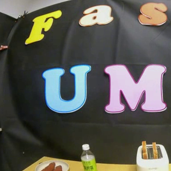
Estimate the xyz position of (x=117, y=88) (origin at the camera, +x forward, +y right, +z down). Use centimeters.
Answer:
(79.1, 17.7, 1.8)

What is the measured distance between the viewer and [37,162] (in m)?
0.801

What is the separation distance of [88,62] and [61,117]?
0.402 metres

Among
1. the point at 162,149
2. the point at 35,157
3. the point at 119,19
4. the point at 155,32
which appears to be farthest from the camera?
the point at 35,157

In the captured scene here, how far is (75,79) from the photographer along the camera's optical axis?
2.876 feet

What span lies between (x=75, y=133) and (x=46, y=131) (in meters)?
0.216

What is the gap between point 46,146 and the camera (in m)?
0.919

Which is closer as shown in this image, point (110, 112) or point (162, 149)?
point (162, 149)

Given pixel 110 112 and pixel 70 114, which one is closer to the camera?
pixel 110 112

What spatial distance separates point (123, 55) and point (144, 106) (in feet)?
1.162

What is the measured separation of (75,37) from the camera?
36.38 inches

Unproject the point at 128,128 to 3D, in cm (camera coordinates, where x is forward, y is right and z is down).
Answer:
(74.7, 22.9, 27.2)

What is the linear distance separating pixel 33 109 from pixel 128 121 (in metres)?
0.642

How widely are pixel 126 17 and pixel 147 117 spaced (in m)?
0.737

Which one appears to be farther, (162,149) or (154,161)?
(162,149)

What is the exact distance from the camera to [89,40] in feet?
2.913

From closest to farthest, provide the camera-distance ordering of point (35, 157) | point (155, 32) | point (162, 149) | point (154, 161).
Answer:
point (154, 161) < point (162, 149) < point (155, 32) < point (35, 157)

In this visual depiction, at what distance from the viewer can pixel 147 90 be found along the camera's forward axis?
0.739m

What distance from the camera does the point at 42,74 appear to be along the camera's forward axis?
964 mm

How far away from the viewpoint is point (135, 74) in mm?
771

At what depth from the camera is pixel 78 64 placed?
2.911 feet

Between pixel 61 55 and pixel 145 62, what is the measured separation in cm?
52.0

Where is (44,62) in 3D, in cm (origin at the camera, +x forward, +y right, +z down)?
(97.3, -29.6, -18.3)
